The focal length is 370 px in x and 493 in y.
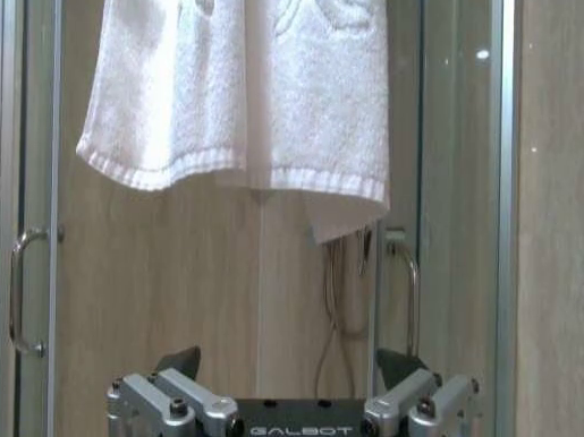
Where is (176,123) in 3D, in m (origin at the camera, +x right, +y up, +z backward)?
(-0.111, 0.068, -0.350)

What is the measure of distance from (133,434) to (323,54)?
292 millimetres

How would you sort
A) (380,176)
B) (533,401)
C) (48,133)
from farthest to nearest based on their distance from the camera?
(533,401) → (48,133) → (380,176)

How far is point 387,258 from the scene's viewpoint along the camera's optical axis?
959 millimetres

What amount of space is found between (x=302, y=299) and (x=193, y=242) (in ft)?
1.24

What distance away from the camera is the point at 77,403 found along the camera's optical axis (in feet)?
3.07

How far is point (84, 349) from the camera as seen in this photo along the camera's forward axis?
0.95 m

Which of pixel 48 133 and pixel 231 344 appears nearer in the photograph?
pixel 48 133

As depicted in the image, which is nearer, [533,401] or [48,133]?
[48,133]

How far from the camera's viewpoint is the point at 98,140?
368 millimetres

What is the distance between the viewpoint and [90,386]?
0.96 metres

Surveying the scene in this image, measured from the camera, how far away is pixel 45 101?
1.829ft

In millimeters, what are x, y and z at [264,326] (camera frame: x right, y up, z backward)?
(-98, -291, -1315)

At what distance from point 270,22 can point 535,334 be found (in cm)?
66.5

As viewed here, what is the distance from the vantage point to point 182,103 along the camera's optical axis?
1.144ft

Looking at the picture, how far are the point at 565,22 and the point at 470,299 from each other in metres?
0.41

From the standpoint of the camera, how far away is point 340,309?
107.1cm

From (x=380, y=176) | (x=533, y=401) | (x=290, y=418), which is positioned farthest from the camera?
(x=533, y=401)

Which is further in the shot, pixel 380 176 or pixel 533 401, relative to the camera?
pixel 533 401

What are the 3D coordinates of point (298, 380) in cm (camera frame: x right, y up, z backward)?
(2.2, -39.4, -118.2)

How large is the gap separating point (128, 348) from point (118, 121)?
0.80 meters

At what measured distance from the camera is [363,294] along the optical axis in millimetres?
1019

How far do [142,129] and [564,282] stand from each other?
28.92 inches
